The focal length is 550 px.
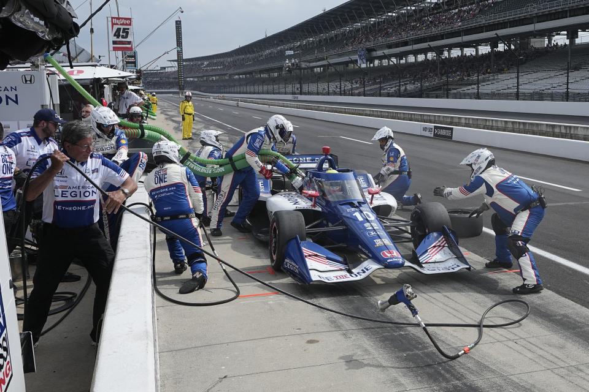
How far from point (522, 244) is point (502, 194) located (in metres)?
0.72

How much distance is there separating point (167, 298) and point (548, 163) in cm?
1376

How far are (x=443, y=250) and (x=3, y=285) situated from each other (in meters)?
5.06

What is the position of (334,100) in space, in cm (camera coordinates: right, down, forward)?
(436, -1043, 5984)

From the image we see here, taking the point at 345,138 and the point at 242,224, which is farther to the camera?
the point at 345,138

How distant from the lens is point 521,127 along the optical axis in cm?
2105

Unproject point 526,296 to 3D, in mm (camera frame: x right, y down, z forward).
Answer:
(2449, 1064, 5812)

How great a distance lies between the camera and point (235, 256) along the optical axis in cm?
752

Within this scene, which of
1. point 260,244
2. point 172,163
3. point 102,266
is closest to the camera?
point 102,266

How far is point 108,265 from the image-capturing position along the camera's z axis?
479 centimetres

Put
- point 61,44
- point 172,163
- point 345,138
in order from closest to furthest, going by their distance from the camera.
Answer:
point 61,44, point 172,163, point 345,138

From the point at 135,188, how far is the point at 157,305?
4.47 feet

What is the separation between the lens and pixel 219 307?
18.3ft

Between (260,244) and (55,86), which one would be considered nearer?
(260,244)

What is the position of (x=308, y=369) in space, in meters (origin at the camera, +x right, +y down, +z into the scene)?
(0.11, 1.34, 4.27)

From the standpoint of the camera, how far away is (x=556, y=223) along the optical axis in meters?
9.05

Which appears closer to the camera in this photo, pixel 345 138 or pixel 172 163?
pixel 172 163

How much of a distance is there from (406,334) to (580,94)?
1199 inches

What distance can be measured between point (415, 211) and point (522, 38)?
1743 inches

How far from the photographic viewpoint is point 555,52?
42.4 meters

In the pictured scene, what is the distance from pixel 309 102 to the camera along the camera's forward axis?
62.8 metres

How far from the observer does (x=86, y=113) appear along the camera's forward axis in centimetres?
1176

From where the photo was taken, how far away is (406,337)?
485cm
